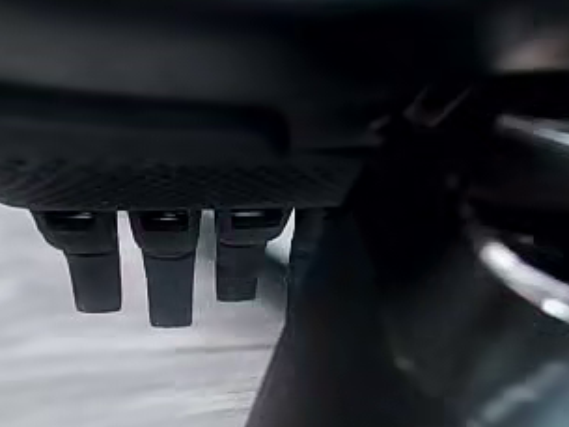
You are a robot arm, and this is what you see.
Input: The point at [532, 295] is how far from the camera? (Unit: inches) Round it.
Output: Close to 2 in.
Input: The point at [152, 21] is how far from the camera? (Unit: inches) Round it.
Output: Close to 2 in.
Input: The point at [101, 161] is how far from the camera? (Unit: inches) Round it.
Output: Close to 3 in.
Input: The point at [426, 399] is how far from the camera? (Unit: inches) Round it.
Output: Close to 2 in.
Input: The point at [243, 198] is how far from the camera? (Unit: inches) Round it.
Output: Close to 4 in.
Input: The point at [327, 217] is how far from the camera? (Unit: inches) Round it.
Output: Close to 5 in.
